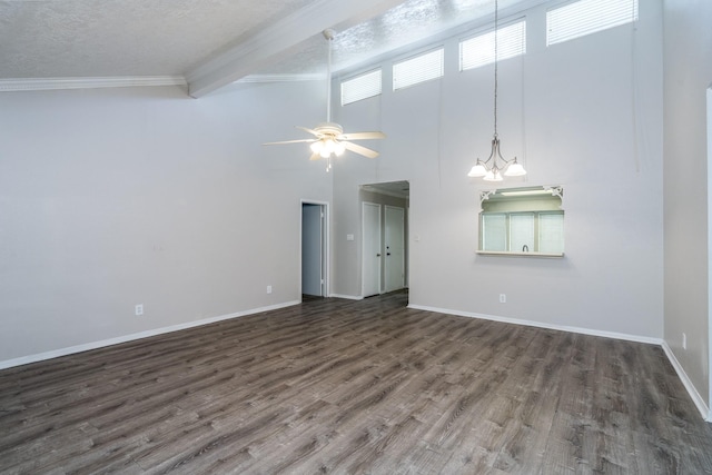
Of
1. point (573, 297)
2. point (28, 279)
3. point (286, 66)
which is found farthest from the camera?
point (286, 66)

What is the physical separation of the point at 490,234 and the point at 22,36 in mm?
5471

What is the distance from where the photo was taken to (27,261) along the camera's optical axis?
3.39m

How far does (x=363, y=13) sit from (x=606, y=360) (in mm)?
4045

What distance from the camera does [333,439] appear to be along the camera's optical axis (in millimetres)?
2111

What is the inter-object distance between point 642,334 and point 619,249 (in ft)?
3.36

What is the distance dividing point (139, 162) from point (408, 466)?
14.3 feet

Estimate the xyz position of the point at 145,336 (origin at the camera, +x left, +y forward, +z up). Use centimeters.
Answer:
(265, 425, -124)

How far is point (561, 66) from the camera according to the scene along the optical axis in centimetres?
451

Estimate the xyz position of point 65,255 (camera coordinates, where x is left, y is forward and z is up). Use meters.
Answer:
(3.11, 3.62, -0.19)

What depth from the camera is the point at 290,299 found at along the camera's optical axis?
6168 mm

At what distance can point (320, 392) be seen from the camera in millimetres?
2756

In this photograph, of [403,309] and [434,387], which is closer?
[434,387]

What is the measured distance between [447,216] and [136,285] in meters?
4.48

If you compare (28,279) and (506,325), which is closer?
(28,279)

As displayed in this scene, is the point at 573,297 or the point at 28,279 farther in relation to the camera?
the point at 573,297

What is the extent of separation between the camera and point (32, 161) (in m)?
3.42

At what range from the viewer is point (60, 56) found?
9.85 feet

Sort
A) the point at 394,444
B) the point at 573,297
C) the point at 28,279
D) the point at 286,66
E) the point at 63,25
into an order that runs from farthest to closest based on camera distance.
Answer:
the point at 286,66, the point at 573,297, the point at 28,279, the point at 63,25, the point at 394,444

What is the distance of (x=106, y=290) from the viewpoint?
3936mm

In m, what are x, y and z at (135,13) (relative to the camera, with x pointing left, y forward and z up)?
(1.73, 2.66, 1.76)

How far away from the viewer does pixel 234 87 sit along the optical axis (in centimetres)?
521

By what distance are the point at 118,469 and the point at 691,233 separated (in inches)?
170
